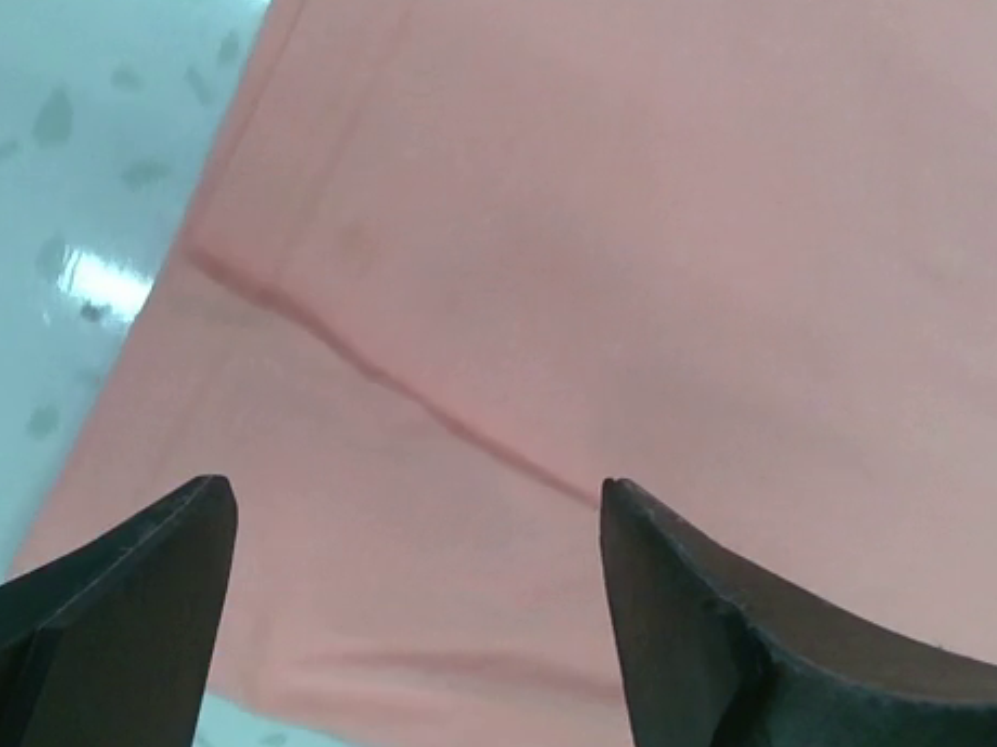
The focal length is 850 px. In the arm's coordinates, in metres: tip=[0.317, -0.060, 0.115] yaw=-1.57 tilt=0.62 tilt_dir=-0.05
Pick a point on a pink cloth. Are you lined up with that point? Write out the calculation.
Pink cloth: pixel (694, 163)
Where the gripper would land if lowered straight down: (413, 358)
Error right in the picture ≈ 0.081 m
Error up in the picture ≈ 0.057 m
Picture right, in the arm's axes = (cos(yaw), sin(yaw)) = (cos(-1.57), sin(-1.57)) = (0.001, -1.000)
Picture up, in the arm's axes = (-sin(yaw), cos(yaw)) = (1.000, 0.001)
Move = error right * picture right + error up * picture up = 0.081 * (0.001, -1.000) + 0.057 * (1.000, 0.001) = (0.057, -0.081) m
Target = tip + move = (0.317, -0.060) + (0.057, -0.081) = (0.374, -0.141) m
Distance to move = sqrt(0.057^2 + (-0.081)^2) = 0.099 m
Lined up (within 0.02 m)? 0.099 >= 0.02, so no
